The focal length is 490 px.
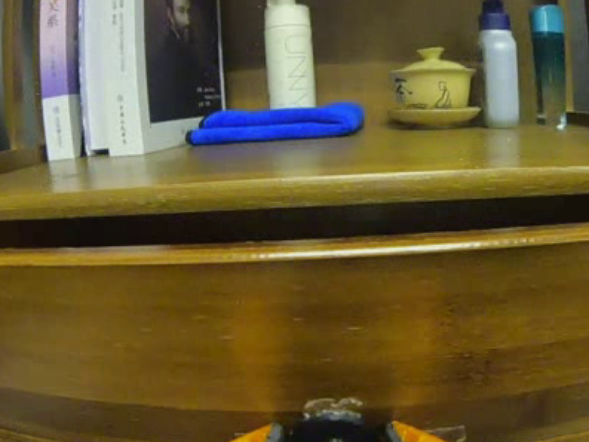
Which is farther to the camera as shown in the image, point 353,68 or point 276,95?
point 353,68

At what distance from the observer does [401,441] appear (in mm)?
118

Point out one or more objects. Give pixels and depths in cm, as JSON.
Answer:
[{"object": "saucer", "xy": [436, 119], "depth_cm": 40.6}, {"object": "teal bottle", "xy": [548, 64], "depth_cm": 41.6}, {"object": "white pump bottle", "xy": [288, 39], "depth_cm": 42.3}, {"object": "countertop", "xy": [333, 172], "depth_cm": 21.3}, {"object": "folded blue cloth", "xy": [276, 122], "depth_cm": 40.0}]

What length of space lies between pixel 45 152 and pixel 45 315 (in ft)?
1.057

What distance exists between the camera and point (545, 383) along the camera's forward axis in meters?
0.128

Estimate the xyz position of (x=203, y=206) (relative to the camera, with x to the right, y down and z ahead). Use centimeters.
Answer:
(-3.9, -0.7, 20.6)

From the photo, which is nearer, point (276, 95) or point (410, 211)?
point (410, 211)

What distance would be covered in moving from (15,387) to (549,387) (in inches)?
7.45

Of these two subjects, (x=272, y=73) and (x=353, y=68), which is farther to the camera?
(x=353, y=68)

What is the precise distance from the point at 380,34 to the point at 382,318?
0.483 metres

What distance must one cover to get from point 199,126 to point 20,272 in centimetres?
30.1

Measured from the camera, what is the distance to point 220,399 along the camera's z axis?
141 millimetres

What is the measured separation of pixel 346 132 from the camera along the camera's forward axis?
389 millimetres

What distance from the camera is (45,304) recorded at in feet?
0.472

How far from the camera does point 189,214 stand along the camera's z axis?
21.2cm

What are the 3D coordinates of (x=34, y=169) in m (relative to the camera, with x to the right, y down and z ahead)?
(-0.205, -0.046, 0.342)

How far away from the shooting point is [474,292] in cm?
12.2

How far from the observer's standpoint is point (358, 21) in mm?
514
